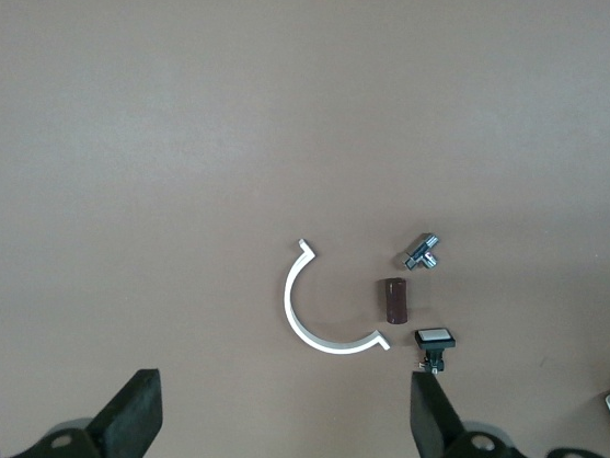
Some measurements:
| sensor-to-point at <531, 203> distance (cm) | 60.1 |
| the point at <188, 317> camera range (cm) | 61.8 |
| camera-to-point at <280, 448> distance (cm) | 64.5 |
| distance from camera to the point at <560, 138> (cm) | 58.9 |
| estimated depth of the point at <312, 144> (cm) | 58.8 |
